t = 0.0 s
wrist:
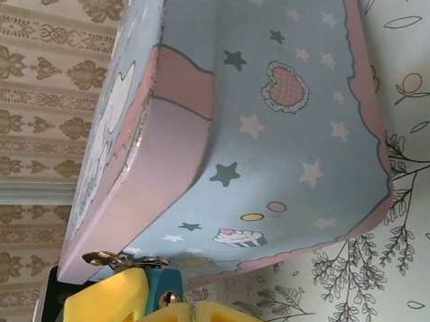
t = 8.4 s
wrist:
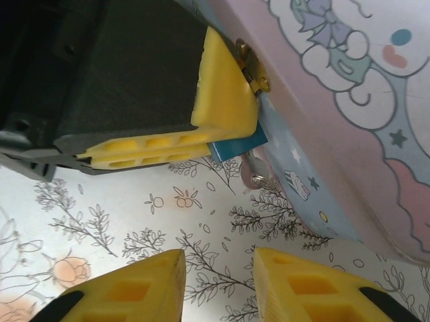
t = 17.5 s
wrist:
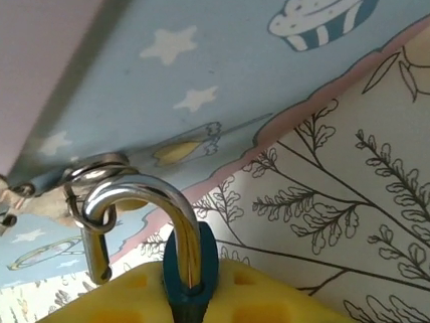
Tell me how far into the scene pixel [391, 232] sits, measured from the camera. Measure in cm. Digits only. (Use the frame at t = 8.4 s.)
7.8

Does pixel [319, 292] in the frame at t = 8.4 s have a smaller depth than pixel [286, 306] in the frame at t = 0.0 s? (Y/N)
Y.

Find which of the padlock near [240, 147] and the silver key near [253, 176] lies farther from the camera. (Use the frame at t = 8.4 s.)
silver key

